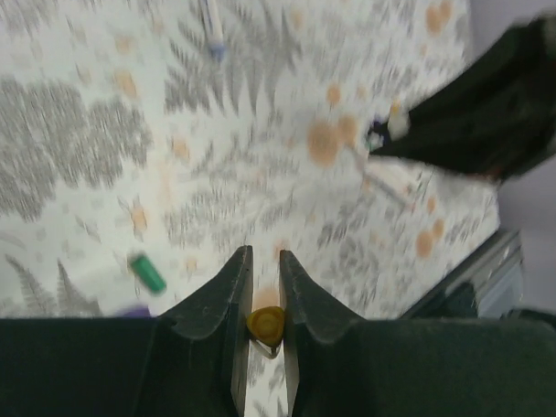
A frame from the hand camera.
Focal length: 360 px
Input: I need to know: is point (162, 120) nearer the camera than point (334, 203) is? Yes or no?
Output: Yes
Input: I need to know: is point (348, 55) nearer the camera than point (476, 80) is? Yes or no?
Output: No
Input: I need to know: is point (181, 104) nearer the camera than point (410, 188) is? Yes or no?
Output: Yes
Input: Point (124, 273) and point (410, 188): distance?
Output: 342 mm
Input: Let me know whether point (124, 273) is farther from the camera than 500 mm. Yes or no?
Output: No
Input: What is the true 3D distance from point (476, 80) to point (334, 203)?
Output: 184 mm
